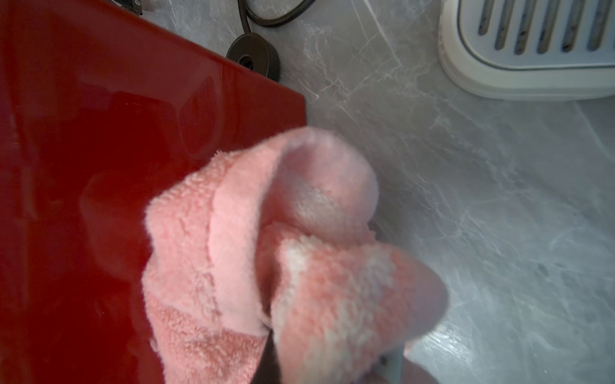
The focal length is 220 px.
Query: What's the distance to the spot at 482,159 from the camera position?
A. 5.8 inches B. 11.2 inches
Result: A. 5.8 inches
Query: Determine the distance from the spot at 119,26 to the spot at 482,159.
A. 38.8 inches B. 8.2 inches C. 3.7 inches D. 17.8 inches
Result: B. 8.2 inches
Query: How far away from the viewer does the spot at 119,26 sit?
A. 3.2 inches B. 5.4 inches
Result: A. 3.2 inches
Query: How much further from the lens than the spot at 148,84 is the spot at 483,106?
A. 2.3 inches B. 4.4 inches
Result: A. 2.3 inches
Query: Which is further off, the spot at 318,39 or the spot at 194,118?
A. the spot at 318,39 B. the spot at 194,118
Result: A. the spot at 318,39
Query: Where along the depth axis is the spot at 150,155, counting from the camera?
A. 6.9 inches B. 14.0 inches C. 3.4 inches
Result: C. 3.4 inches
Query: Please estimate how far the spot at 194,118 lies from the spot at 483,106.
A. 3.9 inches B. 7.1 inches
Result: B. 7.1 inches
